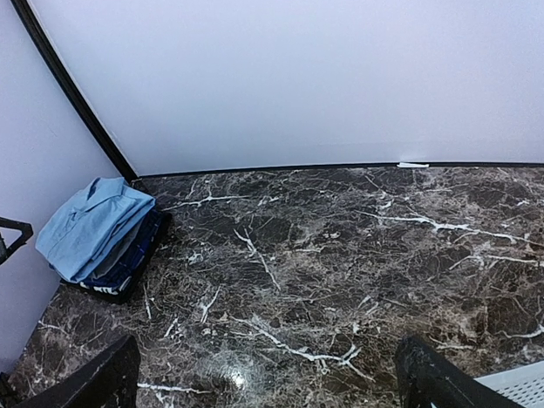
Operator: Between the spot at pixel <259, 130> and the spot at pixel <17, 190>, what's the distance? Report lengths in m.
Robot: Roughly 0.632 m
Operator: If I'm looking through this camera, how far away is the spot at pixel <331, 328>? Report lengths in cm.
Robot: Roughly 37.4 cm
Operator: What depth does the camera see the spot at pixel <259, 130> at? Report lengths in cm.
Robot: Roughly 63.6 cm
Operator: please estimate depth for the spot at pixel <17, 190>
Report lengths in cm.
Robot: Roughly 56.5 cm
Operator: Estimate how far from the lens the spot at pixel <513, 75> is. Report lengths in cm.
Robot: Roughly 36.1 cm
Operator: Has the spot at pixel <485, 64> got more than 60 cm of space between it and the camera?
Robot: No
